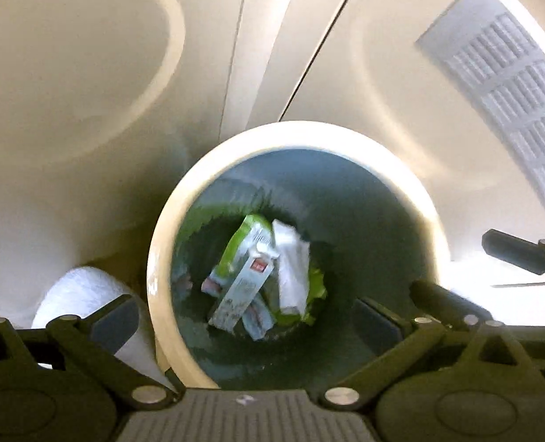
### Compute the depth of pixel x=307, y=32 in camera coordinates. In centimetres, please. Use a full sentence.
The z-distance from the camera to pixel x=307, y=32 is 27.2 cm.

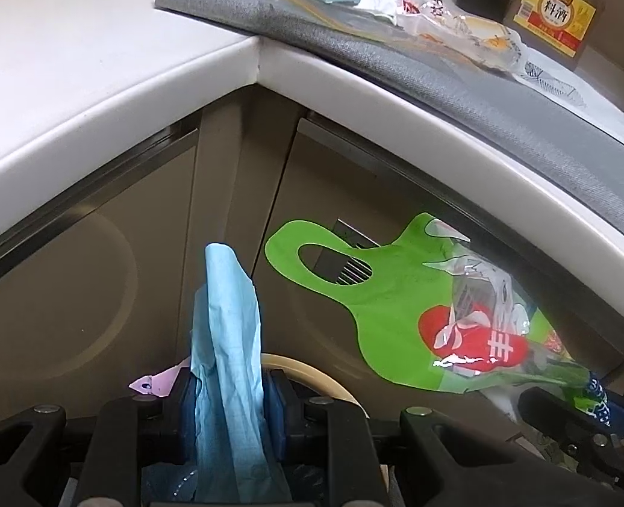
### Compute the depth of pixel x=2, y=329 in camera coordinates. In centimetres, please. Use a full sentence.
The z-distance from the camera to pixel x=2, y=329 is 22.2 cm.

